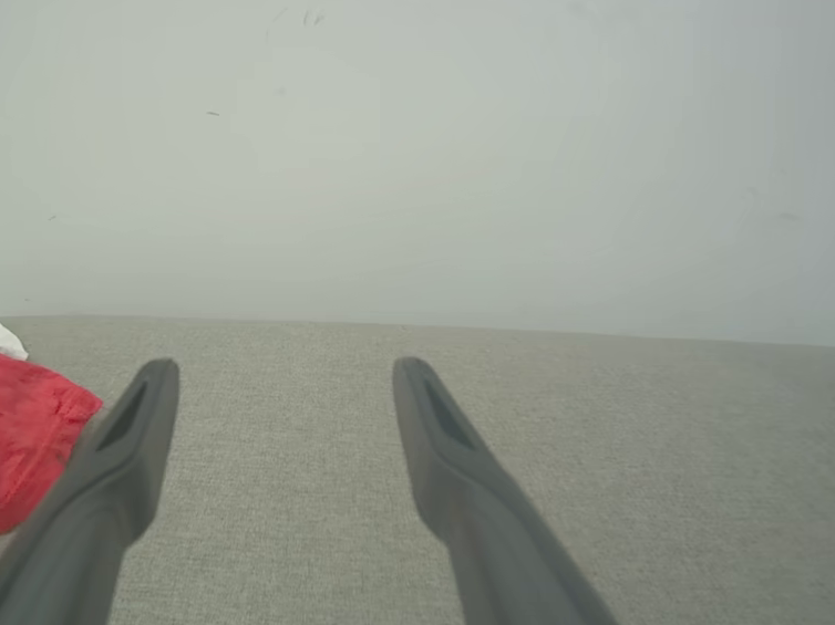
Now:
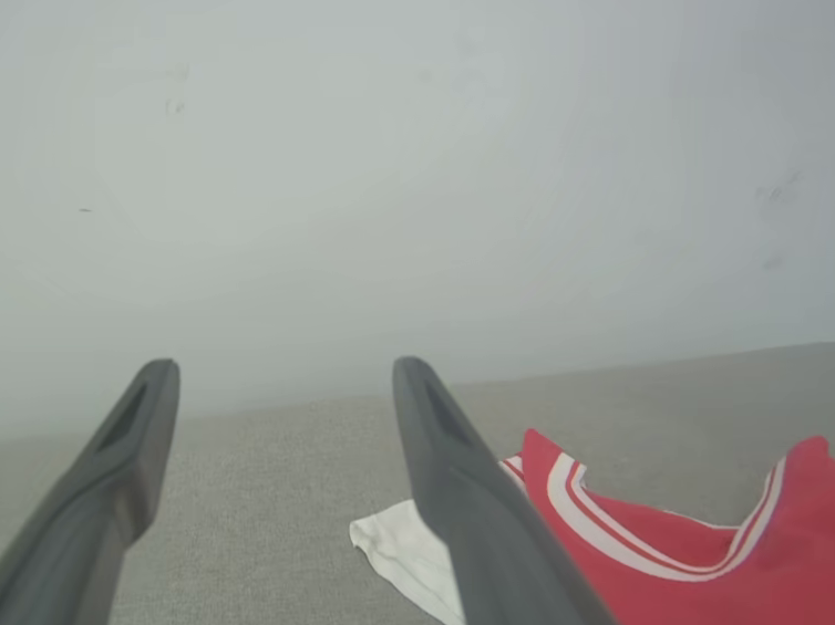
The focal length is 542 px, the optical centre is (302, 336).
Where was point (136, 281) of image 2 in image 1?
[254, 192]
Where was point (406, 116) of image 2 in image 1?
[548, 50]
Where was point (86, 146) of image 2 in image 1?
[227, 52]
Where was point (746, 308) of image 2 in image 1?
out of view
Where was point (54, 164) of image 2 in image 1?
[195, 67]
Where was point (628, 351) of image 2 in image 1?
[750, 336]
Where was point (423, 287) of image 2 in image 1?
[537, 234]
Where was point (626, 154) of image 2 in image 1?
[784, 116]
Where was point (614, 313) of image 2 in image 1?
[741, 292]
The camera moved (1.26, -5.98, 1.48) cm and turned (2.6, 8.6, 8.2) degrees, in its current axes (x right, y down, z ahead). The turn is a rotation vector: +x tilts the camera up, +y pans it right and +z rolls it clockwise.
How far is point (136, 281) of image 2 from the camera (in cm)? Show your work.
Match in image 1: (254, 192)
Lens distortion: small
With the camera's turn undone = (254, 192) rotated by (-2.6, -8.6, -8.2) degrees = (153, 229)
Disparity in y = 229 − 281 = -52 px
Pixels from centre = 229 − 336 = -107 px
Depth = (focal length × move down − pixels from centre × move ahead) ÷ disparity = (542 × (-5.98) − (-107) × 1.48) ÷ (-52) = (-3241.16 − (-158.36)) ÷ (-52) = -3082.8 ÷ (-52) = 59.3 cm
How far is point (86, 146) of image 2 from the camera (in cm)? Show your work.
Match in image 1: (227, 52)
Lens distortion: small
With the camera's turn undone = (227, 52) rotated by (-2.6, -8.6, -8.2) degrees = (105, 92)
Disparity in y = 92 − 146 = -54 px
Pixels from centre = 92 − 336 = -244 px
Depth = (focal length × move down − pixels from centre × move ahead) ÷ disparity = (542 × (-5.98) − (-244) × 1.48) ÷ (-54) = (-3241.16 − (-361.12)) ÷ (-54) = -2880.04 ÷ (-54) = 53.3 cm
